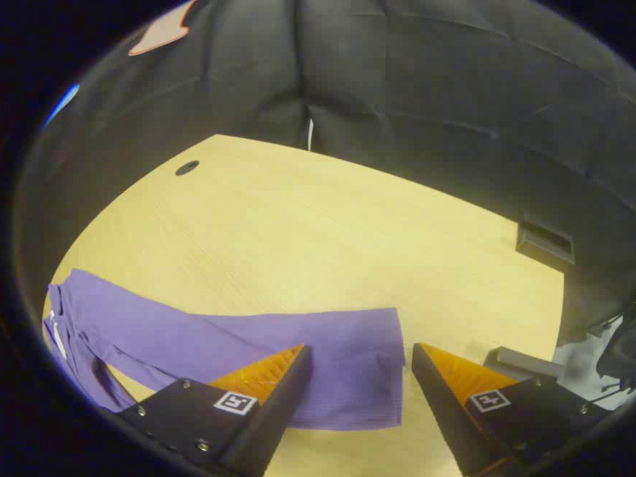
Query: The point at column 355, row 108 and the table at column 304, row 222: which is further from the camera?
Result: The point at column 355, row 108
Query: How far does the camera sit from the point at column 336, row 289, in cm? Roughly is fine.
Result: 16cm
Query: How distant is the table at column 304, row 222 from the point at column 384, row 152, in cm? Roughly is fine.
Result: 39cm
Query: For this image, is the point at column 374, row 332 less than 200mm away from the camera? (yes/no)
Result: Yes
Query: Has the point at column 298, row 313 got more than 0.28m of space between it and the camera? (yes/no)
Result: No
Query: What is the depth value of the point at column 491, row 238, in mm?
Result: 170mm
